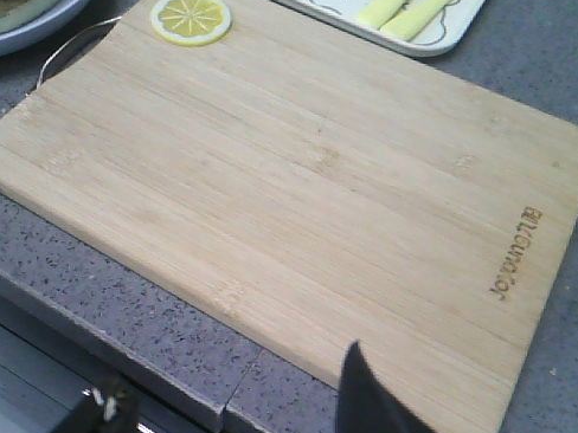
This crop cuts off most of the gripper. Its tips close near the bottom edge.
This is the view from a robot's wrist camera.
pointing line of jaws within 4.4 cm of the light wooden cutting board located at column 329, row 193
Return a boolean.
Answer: False
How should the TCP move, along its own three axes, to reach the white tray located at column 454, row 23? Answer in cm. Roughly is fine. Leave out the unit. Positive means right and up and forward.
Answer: (17, 8, 39)
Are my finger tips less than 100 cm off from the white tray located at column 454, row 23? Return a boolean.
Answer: True
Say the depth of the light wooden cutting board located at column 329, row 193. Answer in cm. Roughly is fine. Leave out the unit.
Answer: 35
